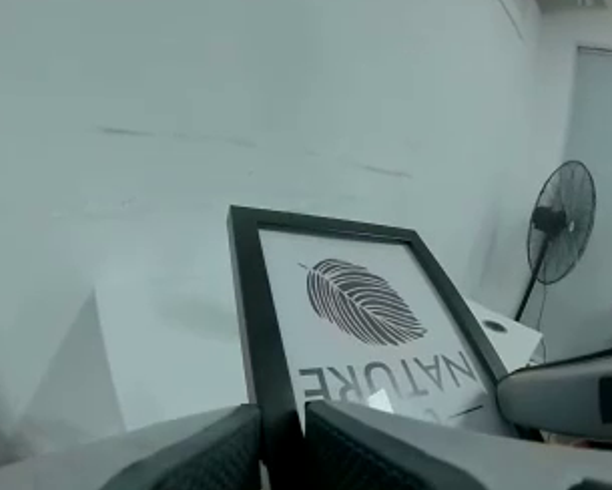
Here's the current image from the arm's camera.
**Question:** What depth would a depth sensor at the camera report for the spot at pixel (9, 83)?
A) 0.320m
B) 0.557m
C) 0.184m
**Answer:** A) 0.320m

**Question:** Is the spot at pixel (478, 448) located more distant from the camera compared to the spot at pixel (303, 15)?
A) Yes
B) No
**Answer:** B) No

**Question:** Is the spot at pixel (530, 103) nearer to the camera than the spot at pixel (191, 376), or the other way round?
A) the spot at pixel (530, 103)
B) the spot at pixel (191, 376)
**Answer:** B) the spot at pixel (191, 376)

